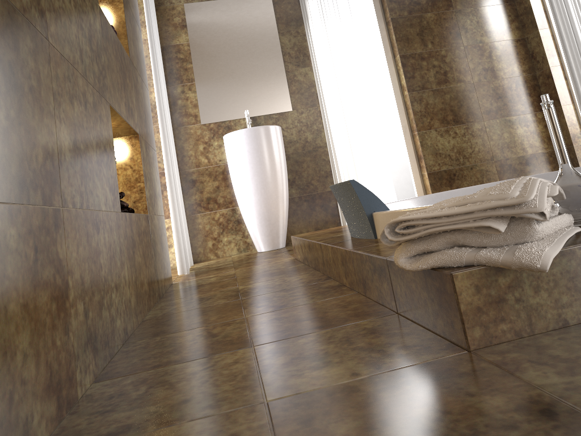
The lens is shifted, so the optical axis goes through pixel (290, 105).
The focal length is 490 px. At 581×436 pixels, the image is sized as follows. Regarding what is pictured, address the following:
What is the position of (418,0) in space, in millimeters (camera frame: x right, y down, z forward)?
(1190, -975, 4560)

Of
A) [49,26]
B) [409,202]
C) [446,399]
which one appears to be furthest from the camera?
[409,202]

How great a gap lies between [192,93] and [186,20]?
0.64m

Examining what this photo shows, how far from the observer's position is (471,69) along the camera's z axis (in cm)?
447

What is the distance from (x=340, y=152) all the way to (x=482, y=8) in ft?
6.54

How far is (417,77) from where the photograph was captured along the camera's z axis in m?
4.38

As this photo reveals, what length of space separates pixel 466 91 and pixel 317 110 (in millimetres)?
1380

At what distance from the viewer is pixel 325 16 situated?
4360mm

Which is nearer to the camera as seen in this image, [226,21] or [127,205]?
[127,205]

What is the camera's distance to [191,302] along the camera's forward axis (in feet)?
5.99

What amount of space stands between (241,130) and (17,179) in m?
2.85

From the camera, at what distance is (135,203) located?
2.12 metres

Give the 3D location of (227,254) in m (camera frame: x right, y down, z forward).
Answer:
(-0.49, 1.17, 3.83)

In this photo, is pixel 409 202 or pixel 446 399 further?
pixel 409 202

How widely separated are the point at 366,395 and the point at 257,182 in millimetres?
2897

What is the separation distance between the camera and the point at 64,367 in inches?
34.1

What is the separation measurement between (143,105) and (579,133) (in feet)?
12.1

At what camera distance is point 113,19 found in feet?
7.52

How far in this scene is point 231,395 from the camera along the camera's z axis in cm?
79

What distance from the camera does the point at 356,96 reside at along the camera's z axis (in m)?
4.22

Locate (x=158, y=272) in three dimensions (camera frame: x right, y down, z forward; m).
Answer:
(-0.58, 0.73, 2.15)

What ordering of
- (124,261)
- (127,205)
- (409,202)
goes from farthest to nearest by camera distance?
1. (409,202)
2. (127,205)
3. (124,261)

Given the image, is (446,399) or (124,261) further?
(124,261)
